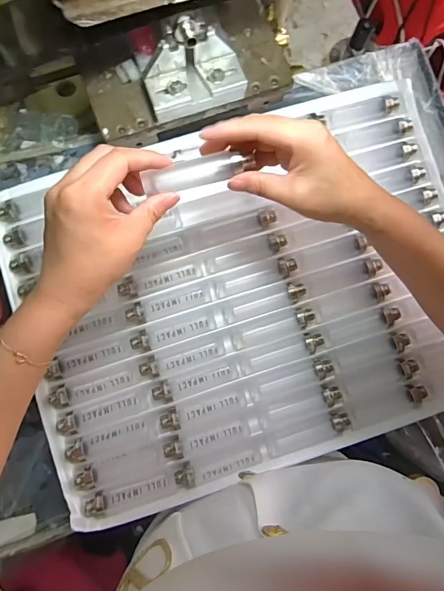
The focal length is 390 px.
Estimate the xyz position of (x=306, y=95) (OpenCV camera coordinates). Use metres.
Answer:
(0.097, -0.230, 0.441)

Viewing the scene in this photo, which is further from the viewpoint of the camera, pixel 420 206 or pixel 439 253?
pixel 420 206

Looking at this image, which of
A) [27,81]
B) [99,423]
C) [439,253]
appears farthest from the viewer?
[27,81]

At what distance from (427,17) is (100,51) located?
2.162 feet

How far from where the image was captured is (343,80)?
0.442 meters

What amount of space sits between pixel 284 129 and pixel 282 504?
268mm

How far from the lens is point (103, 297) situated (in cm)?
38.2

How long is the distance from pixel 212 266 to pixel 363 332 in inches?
6.60

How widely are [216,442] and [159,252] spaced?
7.53 inches

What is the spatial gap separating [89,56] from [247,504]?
43.5 centimetres

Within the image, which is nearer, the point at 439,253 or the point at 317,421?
the point at 439,253

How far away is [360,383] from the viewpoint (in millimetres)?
397

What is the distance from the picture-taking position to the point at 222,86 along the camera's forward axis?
362 mm

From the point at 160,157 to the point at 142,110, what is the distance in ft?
0.459

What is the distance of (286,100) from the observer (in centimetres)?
44.1

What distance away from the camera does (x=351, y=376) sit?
397 millimetres

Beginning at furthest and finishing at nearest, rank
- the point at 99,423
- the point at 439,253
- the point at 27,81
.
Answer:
the point at 27,81, the point at 99,423, the point at 439,253

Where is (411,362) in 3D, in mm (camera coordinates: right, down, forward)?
(191, 68, 393)

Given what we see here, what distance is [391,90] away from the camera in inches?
16.29

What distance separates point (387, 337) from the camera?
398 millimetres

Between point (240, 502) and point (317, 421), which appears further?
point (317, 421)

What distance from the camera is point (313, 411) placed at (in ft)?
1.293

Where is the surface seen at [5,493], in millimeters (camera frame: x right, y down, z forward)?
(-212, 193, 396)
